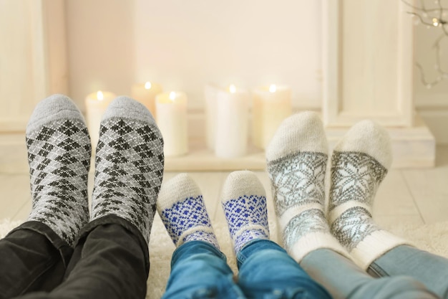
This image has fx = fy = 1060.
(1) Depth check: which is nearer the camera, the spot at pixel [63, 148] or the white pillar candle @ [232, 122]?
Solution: The spot at pixel [63, 148]
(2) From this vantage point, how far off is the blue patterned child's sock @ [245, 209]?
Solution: 1.66 metres
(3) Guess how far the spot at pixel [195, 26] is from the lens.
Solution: 2.32 metres
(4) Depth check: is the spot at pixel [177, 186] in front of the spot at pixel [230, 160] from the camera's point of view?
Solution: Yes
